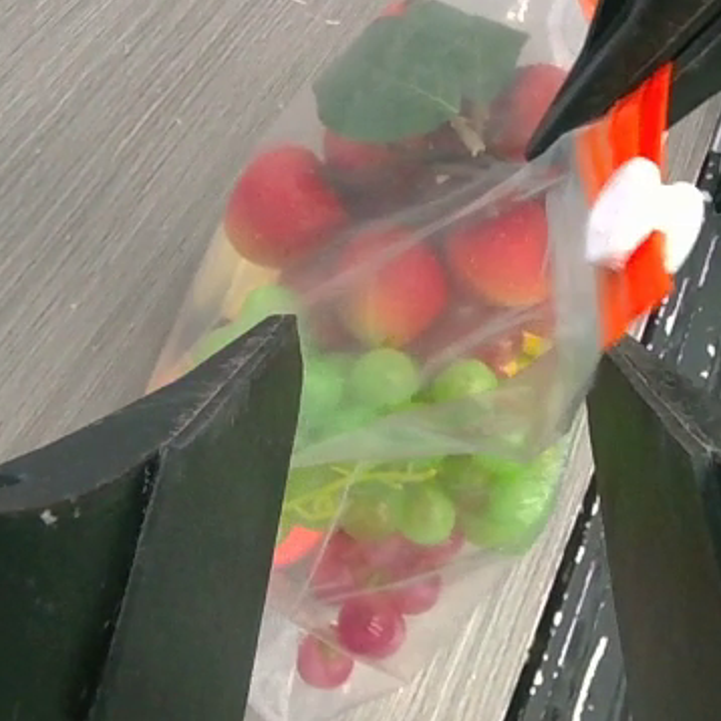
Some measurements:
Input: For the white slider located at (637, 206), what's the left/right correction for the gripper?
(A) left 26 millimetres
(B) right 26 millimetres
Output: (B) right 26 millimetres
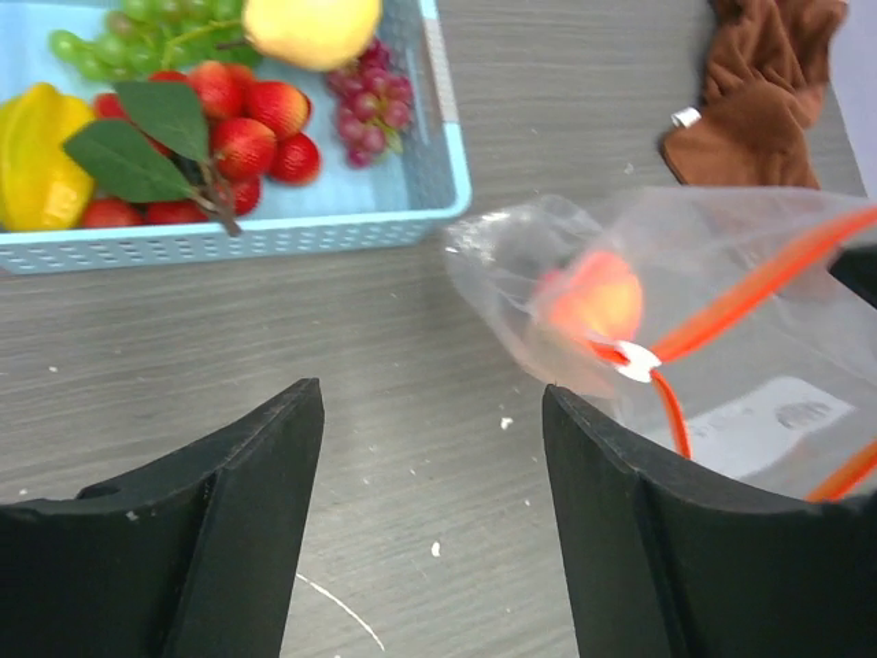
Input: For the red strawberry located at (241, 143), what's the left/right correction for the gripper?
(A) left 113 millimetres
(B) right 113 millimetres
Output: (A) left 113 millimetres
